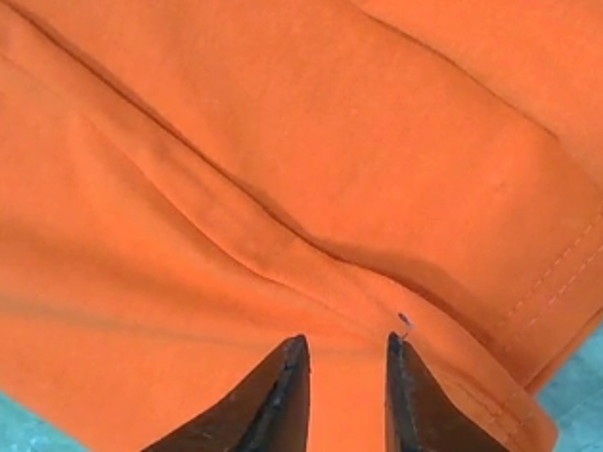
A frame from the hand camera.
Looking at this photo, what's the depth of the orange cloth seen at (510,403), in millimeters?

Its depth is about 190 mm.

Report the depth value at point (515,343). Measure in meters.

The camera is 0.202 m from point (515,343).

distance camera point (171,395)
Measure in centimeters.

Looks like 22.8 cm.

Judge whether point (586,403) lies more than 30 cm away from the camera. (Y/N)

N

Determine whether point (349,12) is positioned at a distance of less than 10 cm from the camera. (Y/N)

N

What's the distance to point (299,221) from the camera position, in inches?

Roughly 8.2 in from the viewpoint.

